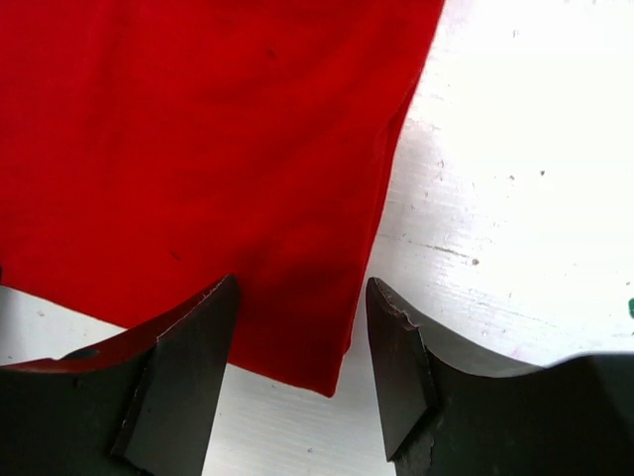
> Determine whether pixel (x=470, y=411) or pixel (x=368, y=282) is closer to the camera. Answer in a sentence.
It looks like pixel (x=470, y=411) is nearer.
> I'd like the distance from the camera to pixel (x=284, y=415). In centimeters, please. Answer in a sentence.
Its depth is about 18.8 centimetres.
> Estimate depth: pixel (x=509, y=176). In centimeters, please. Tell me briefly.
14.5 centimetres or so.
> How far is it from pixel (x=484, y=187) over to pixel (x=470, y=411) in centimeters? Answer in a sentence.
I get 11.4 centimetres.
